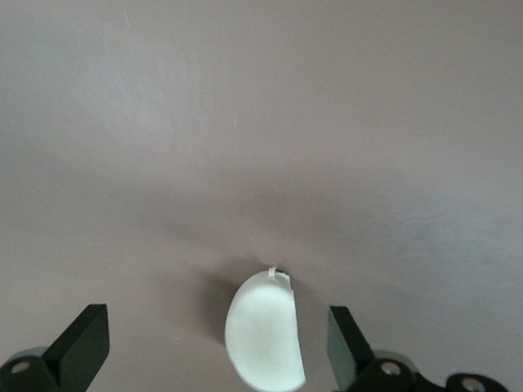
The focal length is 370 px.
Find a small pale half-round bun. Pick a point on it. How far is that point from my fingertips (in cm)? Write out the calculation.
Where the fingertips would meet: pixel (217, 327), depth ~ 16.4 cm
Small pale half-round bun: pixel (262, 343), depth ~ 20.8 cm
Forward = object depth - fingertip depth = 20.8 - 16.4 = 4.4 cm
Right of the fingertips ~ 2.2 cm
Down from the fingertips ~ 2.6 cm
Distance = sqrt(forward**2 + right**2 + down**2) = sqrt(4.4**2 + 2.2**2 + 2.6**2) = 5.6 cm
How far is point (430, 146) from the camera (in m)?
0.229
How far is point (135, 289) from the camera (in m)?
0.243
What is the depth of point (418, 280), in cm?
23.7
